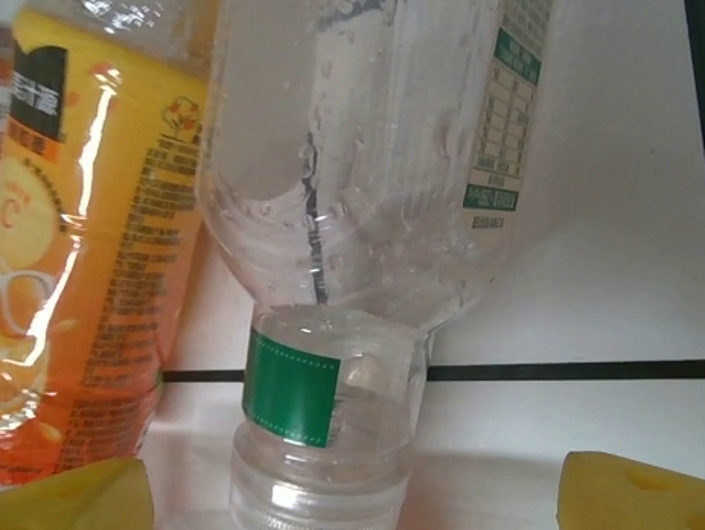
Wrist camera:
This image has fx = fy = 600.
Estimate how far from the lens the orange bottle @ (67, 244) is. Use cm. It's roughly 14.6cm from the lens.
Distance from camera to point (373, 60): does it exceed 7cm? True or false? True.
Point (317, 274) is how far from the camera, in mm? It's about 103mm away.
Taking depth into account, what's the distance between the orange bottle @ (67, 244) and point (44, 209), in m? It's about 0.010m.
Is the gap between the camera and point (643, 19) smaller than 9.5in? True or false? True.
